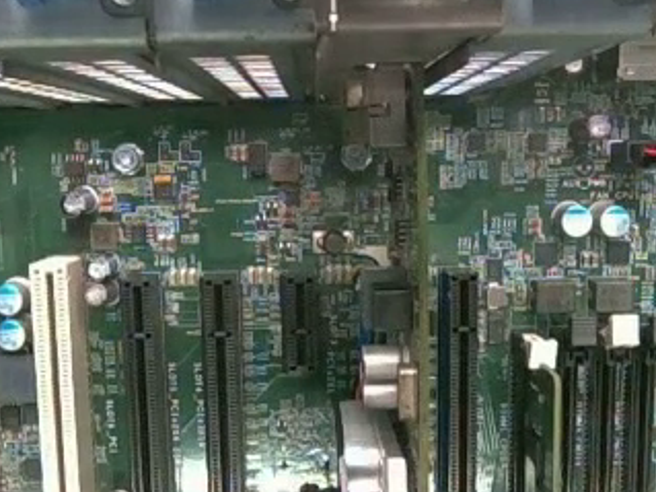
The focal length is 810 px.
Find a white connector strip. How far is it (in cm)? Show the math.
Location: (58, 274)
Opposite edges: (40, 426), (91, 423)
Span in the image = sqrt((91 - 40)**2 + (426 - 423)**2) = 51 px
Actual span ~ 1.3 cm
Depth = focal length * actual span / span in the image = 810 * 1.3 / 51 = 20.6 cm
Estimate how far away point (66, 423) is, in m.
0.20
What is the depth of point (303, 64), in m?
0.13
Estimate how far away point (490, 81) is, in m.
0.16
